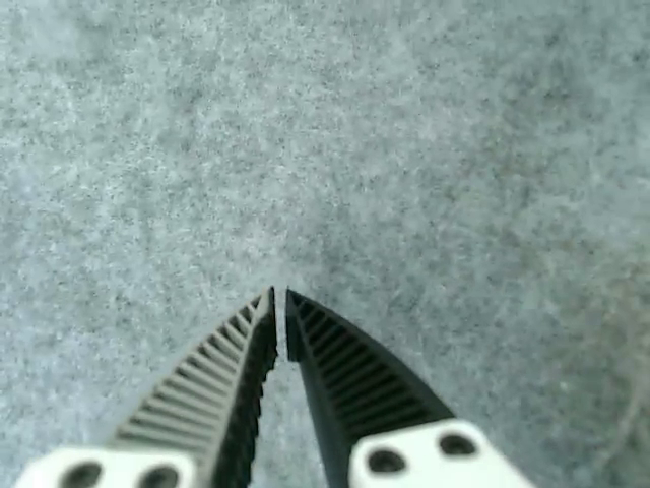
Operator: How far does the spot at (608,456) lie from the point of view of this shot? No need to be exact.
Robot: 16 cm.
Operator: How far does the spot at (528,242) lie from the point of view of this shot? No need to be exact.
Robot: 16 cm.
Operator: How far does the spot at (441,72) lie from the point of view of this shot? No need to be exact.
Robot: 17 cm.
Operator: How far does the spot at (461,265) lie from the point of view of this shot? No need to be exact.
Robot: 16 cm.
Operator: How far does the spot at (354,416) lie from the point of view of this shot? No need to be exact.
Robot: 9 cm.
